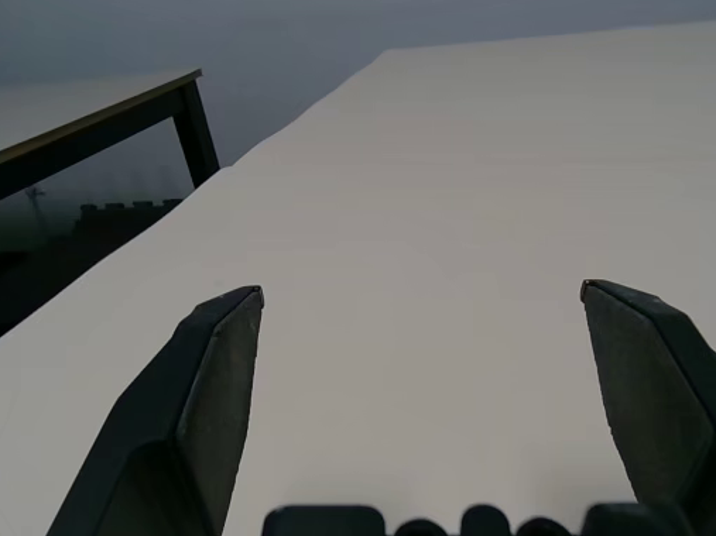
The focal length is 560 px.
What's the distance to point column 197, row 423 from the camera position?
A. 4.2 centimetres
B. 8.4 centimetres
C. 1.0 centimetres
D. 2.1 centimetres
B
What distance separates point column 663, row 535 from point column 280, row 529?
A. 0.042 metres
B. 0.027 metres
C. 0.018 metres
A
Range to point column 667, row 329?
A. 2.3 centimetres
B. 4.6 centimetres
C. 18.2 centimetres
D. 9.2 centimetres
D
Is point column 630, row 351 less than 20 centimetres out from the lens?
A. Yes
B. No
A
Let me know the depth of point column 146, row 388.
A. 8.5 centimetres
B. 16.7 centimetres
A
